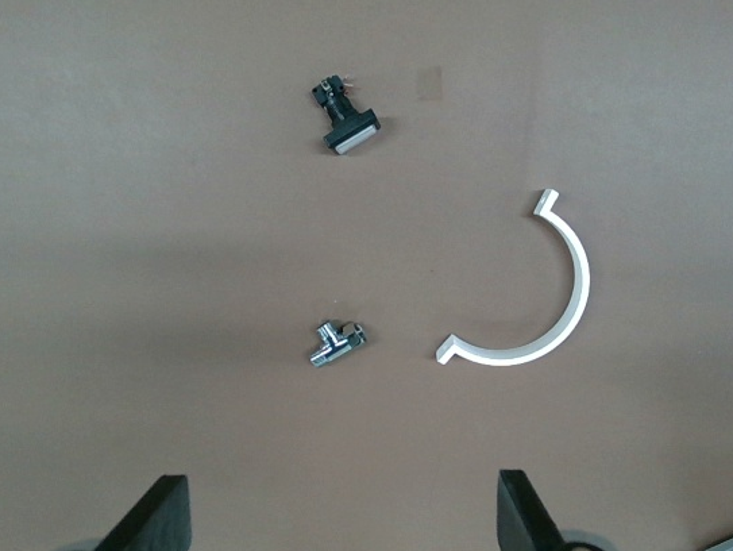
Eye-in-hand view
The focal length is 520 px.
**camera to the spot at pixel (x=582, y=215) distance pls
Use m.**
0.491 m

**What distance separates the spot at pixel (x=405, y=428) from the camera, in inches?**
21.4 in

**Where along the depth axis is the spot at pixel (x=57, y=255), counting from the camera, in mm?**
533 mm

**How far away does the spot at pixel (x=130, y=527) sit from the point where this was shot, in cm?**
12.0 cm

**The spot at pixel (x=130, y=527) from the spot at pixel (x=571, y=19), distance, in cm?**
50.2 cm

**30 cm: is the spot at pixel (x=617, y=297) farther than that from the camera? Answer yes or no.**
yes

